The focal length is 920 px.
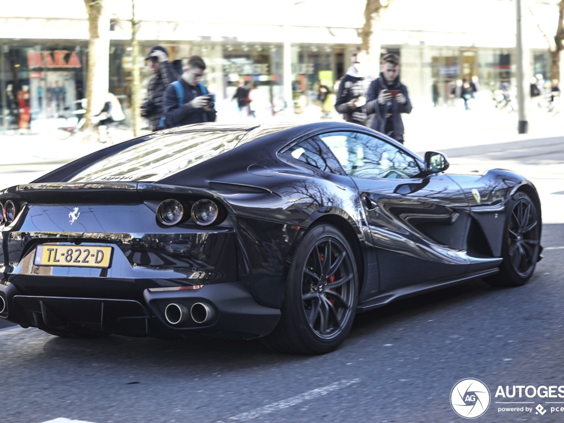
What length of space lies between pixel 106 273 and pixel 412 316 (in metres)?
2.22

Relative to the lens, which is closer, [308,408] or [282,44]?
[308,408]

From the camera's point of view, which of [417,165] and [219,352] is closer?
[219,352]

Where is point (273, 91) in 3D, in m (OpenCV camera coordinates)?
(-0.34, -4.84, 37.13)

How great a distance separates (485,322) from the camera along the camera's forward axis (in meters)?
5.58

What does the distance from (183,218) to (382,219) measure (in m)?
1.38

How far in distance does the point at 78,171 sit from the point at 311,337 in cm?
159

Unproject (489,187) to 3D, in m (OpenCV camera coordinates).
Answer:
(1.43, -0.17, 6.34)

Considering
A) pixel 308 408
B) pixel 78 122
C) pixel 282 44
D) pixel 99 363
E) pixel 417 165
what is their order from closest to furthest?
pixel 308 408, pixel 99 363, pixel 417 165, pixel 78 122, pixel 282 44

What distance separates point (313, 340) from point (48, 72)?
88.4 ft

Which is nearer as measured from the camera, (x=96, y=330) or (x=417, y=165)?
(x=96, y=330)

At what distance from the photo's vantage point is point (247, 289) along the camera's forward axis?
14.8 feet

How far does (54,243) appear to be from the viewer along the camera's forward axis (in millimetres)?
4655

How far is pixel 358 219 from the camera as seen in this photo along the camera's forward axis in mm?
5134

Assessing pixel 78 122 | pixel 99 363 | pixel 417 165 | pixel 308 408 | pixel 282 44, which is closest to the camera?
pixel 308 408

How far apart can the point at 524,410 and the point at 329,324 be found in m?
1.34

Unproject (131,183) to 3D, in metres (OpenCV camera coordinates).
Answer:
(-0.74, -0.14, 4.53)

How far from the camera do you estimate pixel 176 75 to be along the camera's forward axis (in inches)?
378

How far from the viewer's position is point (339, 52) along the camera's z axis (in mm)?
39799

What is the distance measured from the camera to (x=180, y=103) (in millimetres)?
8849

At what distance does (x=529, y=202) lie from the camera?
6.71 m

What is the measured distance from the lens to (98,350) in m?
5.29

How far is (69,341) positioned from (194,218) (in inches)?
62.6
